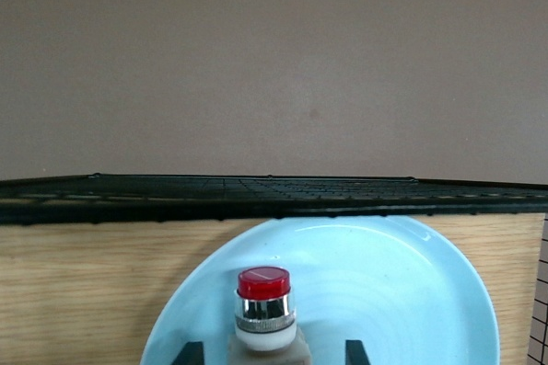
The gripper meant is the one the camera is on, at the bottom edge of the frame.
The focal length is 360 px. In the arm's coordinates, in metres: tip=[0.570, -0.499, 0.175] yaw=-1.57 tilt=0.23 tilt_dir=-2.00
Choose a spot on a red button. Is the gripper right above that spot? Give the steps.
Red button: pixel (261, 282)
Spot straight below the gripper: (275, 357)
Offset right in the picture ≈ -0.005 m
Offset up in the picture ≈ 0.036 m
Picture right, in the arm's axes = (cos(yaw), sin(yaw)) = (cos(-1.57), sin(-1.57)) = (0.001, -1.000)
Picture up, in the arm's axes = (-sin(yaw), cos(yaw)) = (1.000, 0.001)
Move = offset right × picture right + offset up × picture up = -0.005 × (0.001, -1.000) + 0.036 × (1.000, 0.001) = (0.036, 0.005) m
New position = tip + move = (0.570, -0.499) + (0.036, 0.005) = (0.606, -0.494) m
Distance to move = √(0.036² + 0.005²) = 0.036 m
Lined up (within 0.02 m)? 0.036 ≥ 0.02, so no
